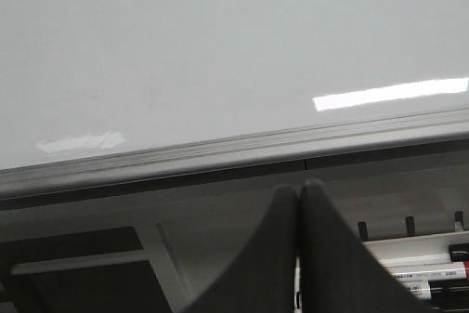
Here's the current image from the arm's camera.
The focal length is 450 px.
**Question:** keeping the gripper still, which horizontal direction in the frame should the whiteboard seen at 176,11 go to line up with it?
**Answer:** Right.

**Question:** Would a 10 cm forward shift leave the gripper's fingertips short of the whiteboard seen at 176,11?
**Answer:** Yes.

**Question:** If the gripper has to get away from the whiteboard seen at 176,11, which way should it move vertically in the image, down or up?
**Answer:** Down.

